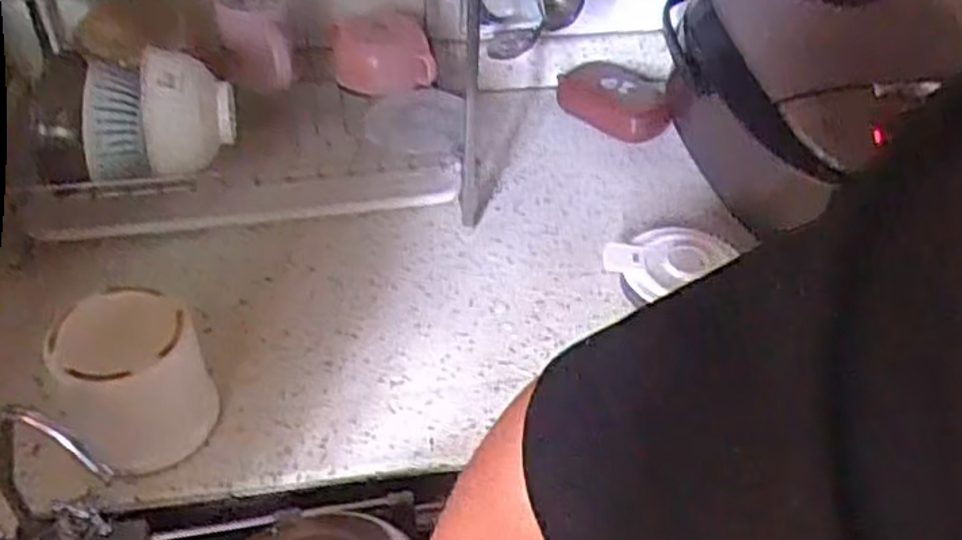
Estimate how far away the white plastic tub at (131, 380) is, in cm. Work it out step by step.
Opposite edges: (131, 288), (131, 474)
Real span ≈ 13.8 cm
Span in the image = 474 − 288 = 186 px
Focal length ≈ 880 px
Distance = focal length × real span / span in the image = 880 × 13.8 / 186 = 65.3 cm
